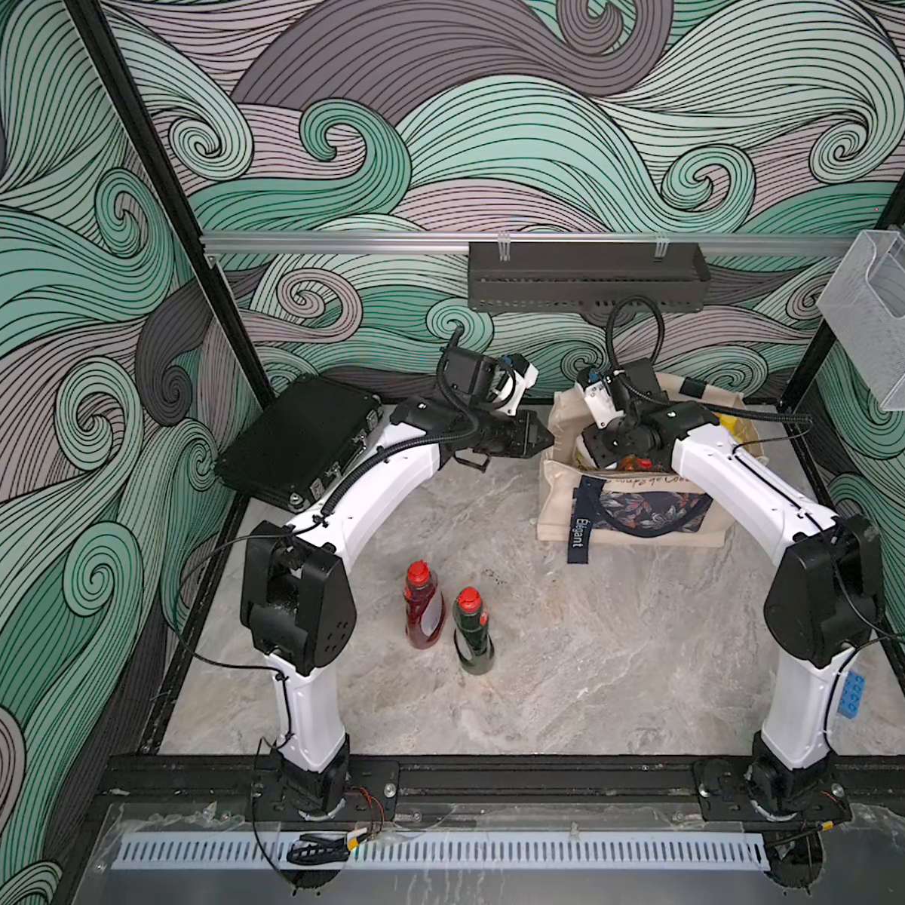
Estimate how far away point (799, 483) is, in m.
1.098
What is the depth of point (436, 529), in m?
1.025
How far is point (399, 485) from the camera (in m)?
0.573
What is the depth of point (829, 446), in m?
1.137
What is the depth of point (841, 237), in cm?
97.0
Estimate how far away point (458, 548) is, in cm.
99.9
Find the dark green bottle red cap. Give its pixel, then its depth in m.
(474, 646), 0.764 m
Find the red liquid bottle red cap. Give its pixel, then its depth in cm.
(425, 612), 79.5 cm
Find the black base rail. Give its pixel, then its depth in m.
(146, 789), 0.763 m
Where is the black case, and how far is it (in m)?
(286, 434), 1.199 m
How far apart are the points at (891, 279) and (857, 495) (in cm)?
39.7
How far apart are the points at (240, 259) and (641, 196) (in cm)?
73.1
